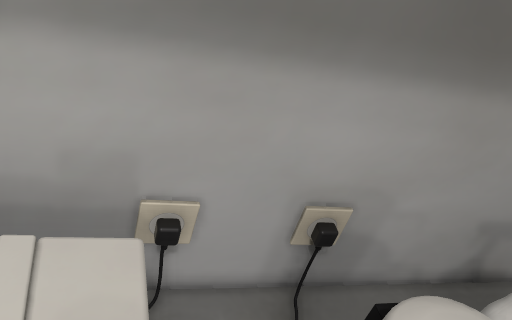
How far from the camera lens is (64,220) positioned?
0.665 m

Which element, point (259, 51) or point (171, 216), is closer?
point (259, 51)

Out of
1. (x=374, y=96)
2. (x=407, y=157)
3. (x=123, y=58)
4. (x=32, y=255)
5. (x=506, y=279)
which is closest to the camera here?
(x=32, y=255)

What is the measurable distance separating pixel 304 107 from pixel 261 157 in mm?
94

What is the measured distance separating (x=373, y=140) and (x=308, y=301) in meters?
0.336

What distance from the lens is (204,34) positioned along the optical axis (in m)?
0.536

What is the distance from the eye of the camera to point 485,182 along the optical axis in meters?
0.820

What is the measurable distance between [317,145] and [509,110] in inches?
11.68

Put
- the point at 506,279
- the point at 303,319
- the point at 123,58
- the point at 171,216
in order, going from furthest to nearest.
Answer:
1. the point at 506,279
2. the point at 303,319
3. the point at 171,216
4. the point at 123,58

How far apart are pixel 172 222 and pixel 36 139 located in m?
0.211

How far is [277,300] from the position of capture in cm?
85.1

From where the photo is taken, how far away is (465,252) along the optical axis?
949 mm

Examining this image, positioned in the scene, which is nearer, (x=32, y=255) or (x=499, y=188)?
(x=32, y=255)

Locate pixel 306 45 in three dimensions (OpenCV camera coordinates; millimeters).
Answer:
(59, -135, 574)

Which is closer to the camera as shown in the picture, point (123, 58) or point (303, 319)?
point (123, 58)

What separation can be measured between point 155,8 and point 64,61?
4.48 inches

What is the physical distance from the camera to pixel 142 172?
0.641 meters

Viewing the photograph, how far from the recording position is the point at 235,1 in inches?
20.46

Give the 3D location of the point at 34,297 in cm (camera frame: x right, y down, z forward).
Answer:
(-20.5, 12.7, 45.1)

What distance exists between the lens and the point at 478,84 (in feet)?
2.211

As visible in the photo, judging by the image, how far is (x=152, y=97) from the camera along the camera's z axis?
57.2 cm

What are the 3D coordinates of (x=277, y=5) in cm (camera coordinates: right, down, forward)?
(2.4, -16.9, 53.3)

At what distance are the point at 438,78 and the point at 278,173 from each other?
252 mm
